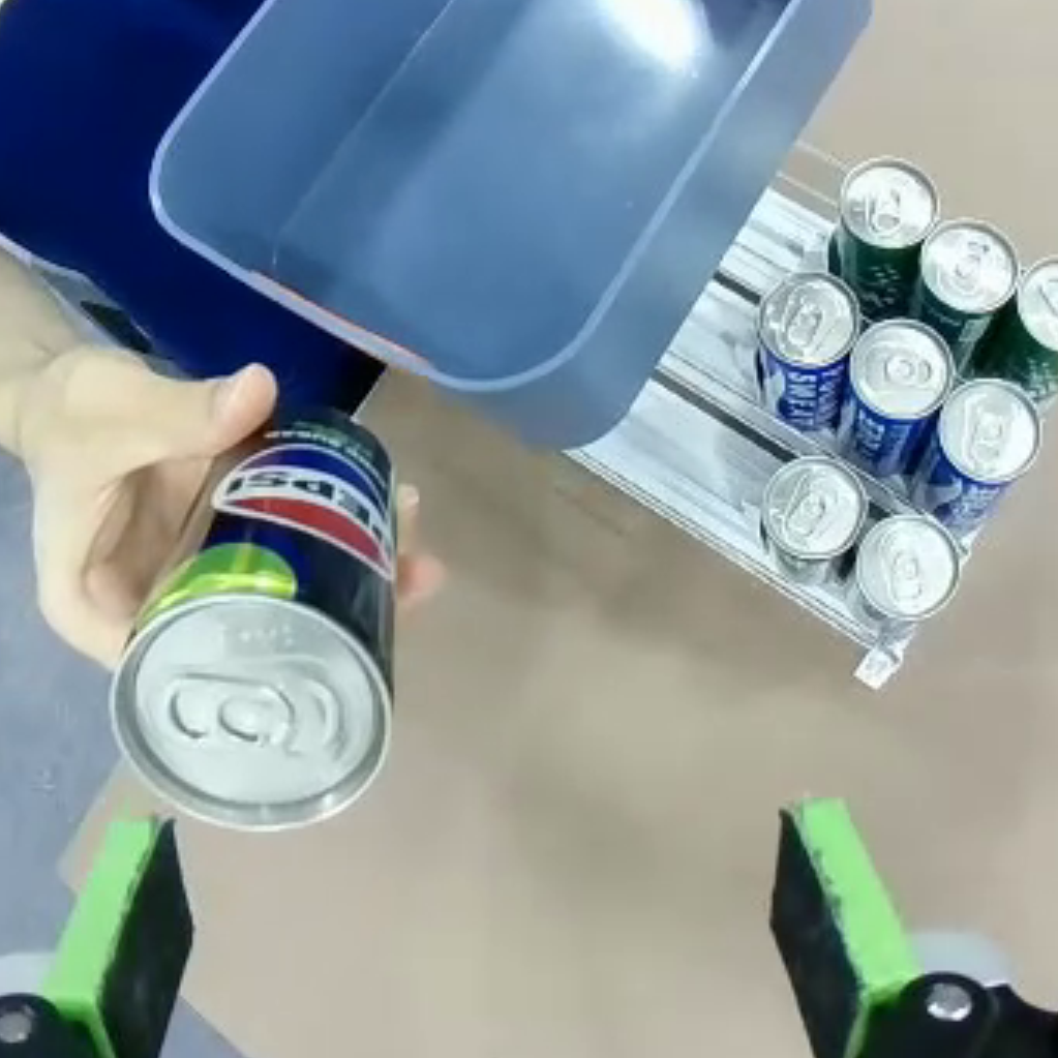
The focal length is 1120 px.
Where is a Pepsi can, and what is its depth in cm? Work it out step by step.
Pixel: (805, 311)
Edges: (758, 352), (848, 352)
Size in pixels = 848 - 758 = 90 px
True size ≈ 4.5 cm
Depth = focal length · true size / size in pixels = 1120 · 4.5 / 90 = 56.0 cm
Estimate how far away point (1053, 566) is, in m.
0.611
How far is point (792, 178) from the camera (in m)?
0.691
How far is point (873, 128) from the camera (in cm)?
68.9
